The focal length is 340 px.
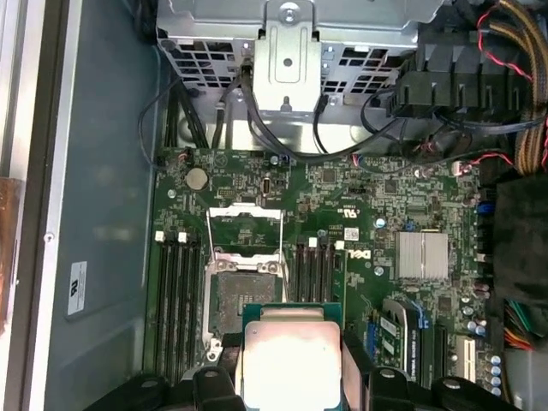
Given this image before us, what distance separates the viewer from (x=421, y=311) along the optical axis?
0.983 feet

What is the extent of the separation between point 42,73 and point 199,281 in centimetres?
20.0

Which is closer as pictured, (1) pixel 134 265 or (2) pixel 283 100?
(2) pixel 283 100

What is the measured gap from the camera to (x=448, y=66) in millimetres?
247

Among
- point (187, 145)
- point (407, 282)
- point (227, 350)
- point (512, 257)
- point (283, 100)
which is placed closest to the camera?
point (227, 350)

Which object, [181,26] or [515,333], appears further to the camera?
[515,333]

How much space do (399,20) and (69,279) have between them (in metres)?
0.279

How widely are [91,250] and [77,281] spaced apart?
0.022 m

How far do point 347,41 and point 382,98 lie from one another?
10.8 centimetres

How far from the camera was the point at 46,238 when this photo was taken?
16.5 centimetres

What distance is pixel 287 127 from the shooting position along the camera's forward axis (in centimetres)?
33.8

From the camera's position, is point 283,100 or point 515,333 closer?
point 283,100

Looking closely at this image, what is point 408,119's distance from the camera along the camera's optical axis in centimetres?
30.8

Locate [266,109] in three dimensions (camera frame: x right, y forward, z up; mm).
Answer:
(-4, 240, 71)

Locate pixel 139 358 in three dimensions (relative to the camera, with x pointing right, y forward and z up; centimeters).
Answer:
(-11.9, 30.4, -13.5)

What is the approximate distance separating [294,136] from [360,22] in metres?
0.120

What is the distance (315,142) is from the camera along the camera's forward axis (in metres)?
0.336

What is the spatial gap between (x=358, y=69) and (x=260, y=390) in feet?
0.827

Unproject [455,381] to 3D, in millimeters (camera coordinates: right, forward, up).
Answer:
(57, 104, -53)

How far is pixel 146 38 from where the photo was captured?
277 mm

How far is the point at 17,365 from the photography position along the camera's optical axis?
0.524 ft

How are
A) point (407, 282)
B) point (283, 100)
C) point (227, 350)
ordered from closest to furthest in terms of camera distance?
point (227, 350)
point (283, 100)
point (407, 282)

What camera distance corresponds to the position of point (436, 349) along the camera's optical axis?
0.988ft
